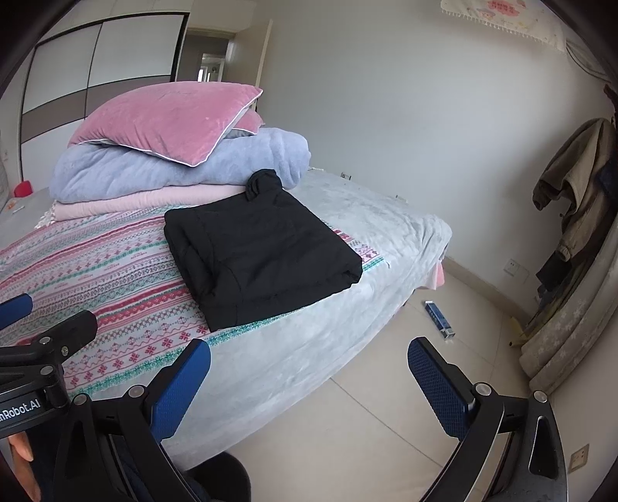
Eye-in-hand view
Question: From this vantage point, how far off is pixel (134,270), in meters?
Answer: Roughly 0.390 meters from the viewpoint.

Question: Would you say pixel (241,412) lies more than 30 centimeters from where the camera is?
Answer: yes

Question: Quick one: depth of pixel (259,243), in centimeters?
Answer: 38.4 centimeters or so.

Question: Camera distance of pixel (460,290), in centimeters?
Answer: Its depth is about 133.6 centimeters.

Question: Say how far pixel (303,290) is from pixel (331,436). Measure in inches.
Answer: Around 19.7 inches.

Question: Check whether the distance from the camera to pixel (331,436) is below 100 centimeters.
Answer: yes

